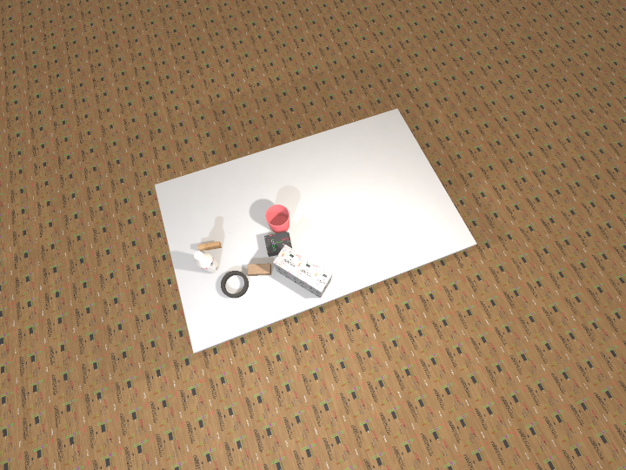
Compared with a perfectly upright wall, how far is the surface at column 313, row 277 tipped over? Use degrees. Approximately 90 degrees.
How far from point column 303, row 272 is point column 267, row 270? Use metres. Approximately 0.173 m.
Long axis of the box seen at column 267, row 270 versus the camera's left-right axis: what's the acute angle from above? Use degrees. Approximately 3 degrees.
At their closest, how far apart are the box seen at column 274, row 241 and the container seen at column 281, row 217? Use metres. Approximately 0.010 m.
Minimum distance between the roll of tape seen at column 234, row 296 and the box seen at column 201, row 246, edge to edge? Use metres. Approximately 0.113 m.
